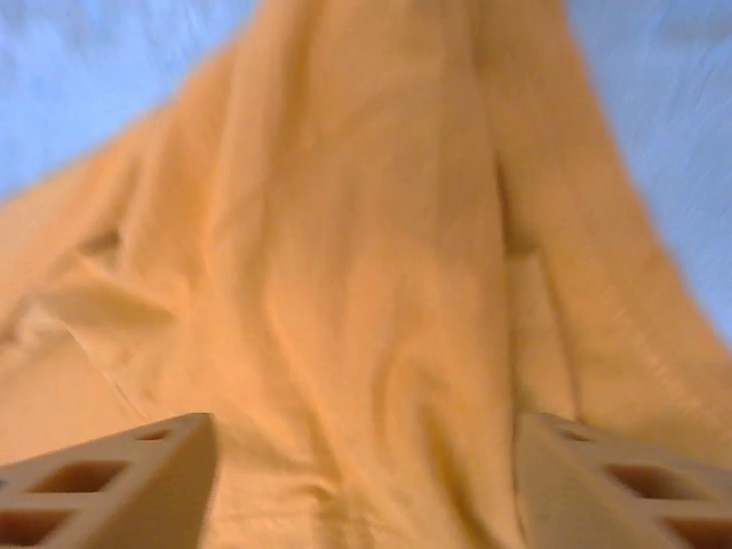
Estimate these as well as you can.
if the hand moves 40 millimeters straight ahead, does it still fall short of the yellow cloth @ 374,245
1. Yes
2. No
1
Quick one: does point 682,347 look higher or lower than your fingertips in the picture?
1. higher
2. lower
1
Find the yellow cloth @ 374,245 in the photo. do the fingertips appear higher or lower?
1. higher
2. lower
2
